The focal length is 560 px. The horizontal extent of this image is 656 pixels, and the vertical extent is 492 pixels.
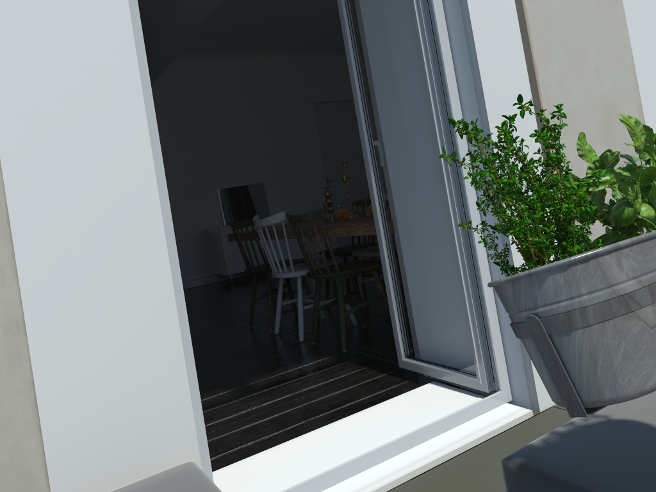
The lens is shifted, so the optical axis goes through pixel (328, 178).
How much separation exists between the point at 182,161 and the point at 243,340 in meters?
4.12

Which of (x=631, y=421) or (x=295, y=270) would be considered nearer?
(x=631, y=421)

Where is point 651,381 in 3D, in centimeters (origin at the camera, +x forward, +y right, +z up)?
(58, 34, -21)

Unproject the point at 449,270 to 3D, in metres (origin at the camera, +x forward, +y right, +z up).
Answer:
(15.75, 3.39, -2.55)

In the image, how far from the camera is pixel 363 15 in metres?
15.9

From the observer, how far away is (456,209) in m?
2.17

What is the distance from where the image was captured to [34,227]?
4.20ft

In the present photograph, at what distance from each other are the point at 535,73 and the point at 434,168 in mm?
14516

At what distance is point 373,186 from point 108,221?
1.45 meters

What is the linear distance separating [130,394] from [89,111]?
0.69m

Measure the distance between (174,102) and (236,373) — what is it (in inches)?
203

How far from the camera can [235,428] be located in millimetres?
2340

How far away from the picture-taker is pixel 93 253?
1.34 metres

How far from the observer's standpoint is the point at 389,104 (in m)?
16.0

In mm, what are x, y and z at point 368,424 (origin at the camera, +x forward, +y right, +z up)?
(2114, 152, -921)

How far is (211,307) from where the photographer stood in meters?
5.51

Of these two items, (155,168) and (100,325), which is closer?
(100,325)

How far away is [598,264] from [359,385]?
7.22ft

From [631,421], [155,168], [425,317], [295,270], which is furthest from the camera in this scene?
[425,317]

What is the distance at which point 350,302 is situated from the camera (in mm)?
3463

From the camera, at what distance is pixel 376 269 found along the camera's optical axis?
345cm

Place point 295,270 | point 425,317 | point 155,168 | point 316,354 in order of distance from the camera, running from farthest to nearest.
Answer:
1. point 425,317
2. point 295,270
3. point 316,354
4. point 155,168

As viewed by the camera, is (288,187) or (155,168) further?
(288,187)
